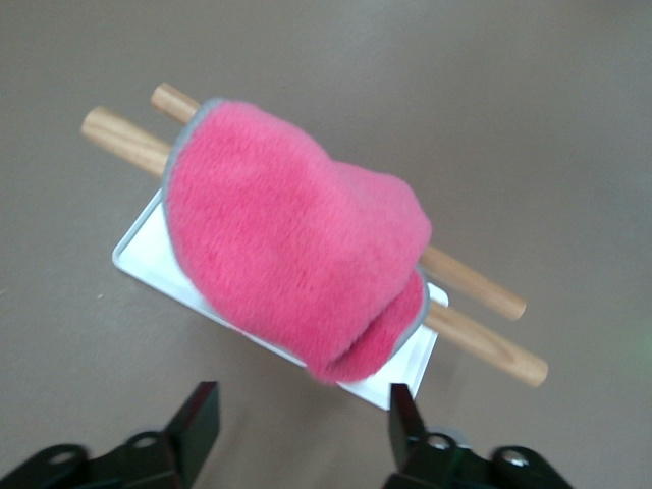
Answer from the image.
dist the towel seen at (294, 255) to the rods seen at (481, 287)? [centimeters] 14.3 cm
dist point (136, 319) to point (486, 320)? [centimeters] 27.0 cm
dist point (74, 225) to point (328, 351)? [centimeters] 22.3 cm
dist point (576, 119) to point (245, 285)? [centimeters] 46.1 cm
